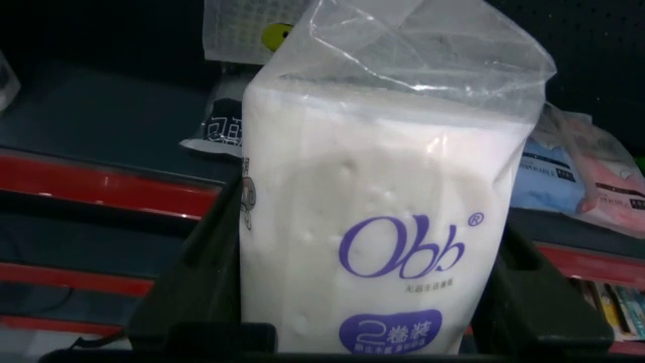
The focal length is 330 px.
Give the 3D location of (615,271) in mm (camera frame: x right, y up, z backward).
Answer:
(400, -121, -438)

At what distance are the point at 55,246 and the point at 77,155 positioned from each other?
45.9 cm

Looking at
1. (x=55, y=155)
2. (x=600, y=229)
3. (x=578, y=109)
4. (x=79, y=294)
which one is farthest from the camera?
(x=79, y=294)

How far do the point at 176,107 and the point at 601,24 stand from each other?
0.599 meters

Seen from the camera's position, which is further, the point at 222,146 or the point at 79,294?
the point at 79,294

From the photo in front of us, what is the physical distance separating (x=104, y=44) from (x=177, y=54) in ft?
0.283

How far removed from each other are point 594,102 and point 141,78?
0.727 m

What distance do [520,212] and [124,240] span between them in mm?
727

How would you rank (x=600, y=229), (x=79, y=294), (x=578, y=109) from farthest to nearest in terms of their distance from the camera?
(x=79, y=294), (x=578, y=109), (x=600, y=229)

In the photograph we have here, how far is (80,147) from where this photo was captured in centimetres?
33.9

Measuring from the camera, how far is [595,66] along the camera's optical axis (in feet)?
1.711

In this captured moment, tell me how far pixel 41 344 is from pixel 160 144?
0.980 metres

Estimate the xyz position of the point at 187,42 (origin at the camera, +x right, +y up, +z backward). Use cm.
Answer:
(-17.8, 18.9, -44.2)

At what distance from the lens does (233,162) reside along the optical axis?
0.364 meters

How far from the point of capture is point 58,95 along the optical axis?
36.3 cm

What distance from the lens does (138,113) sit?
1.225 feet

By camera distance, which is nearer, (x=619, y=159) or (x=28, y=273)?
(x=619, y=159)

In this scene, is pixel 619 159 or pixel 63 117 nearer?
pixel 63 117

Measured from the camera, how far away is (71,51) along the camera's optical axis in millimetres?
391

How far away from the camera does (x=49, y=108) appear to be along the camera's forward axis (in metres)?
0.353

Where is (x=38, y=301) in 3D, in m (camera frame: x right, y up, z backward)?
(-0.797, -0.340, -0.927)

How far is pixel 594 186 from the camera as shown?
0.423 metres

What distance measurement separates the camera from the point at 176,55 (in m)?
0.427
